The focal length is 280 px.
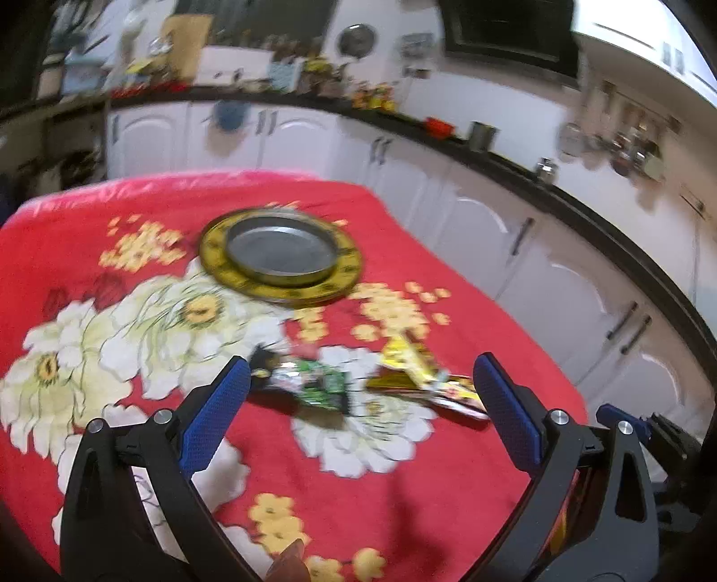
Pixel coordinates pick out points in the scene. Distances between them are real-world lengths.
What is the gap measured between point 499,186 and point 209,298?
0.834 m

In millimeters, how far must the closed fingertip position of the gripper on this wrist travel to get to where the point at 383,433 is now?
92

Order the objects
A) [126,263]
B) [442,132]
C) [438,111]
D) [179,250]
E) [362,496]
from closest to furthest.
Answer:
[362,496] < [126,263] < [179,250] < [442,132] < [438,111]

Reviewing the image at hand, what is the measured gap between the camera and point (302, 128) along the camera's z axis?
1.297 meters

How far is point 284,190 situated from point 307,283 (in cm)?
25.4

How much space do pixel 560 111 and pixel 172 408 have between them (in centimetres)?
157.8

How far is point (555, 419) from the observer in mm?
61

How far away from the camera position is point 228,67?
1.222 meters

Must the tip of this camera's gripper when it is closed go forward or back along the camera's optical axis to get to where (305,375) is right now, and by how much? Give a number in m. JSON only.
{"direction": "forward", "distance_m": 0.058}

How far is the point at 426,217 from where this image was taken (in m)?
1.013

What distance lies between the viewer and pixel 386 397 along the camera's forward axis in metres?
0.208

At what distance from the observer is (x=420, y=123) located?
41.95 inches

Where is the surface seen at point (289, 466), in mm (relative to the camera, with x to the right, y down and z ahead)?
(-43, 114, 142)

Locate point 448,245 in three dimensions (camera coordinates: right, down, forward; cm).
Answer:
(32.3, -14.1, 94.6)

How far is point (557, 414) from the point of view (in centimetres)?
6.2

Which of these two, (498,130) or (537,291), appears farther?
(498,130)

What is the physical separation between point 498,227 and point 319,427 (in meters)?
0.807

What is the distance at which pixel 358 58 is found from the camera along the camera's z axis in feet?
5.157

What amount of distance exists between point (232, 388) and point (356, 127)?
1.461 metres

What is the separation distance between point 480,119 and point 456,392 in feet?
5.092

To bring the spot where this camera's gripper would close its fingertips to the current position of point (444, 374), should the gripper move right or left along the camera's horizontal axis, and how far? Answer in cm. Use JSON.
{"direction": "right", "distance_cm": 7.1}

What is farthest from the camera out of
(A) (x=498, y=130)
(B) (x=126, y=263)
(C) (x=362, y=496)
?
(A) (x=498, y=130)

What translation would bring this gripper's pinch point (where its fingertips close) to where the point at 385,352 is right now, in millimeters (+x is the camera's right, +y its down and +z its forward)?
(21, 18, 78)

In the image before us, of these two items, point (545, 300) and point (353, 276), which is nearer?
point (353, 276)

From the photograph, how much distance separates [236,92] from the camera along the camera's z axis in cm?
99.8

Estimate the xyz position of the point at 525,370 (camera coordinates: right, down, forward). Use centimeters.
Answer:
(19.7, 10.2, 27.2)

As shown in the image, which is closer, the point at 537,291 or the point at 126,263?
the point at 126,263
